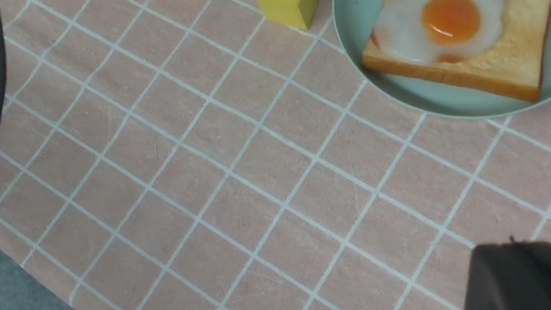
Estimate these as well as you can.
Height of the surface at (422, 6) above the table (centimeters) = 3
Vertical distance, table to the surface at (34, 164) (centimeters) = 0
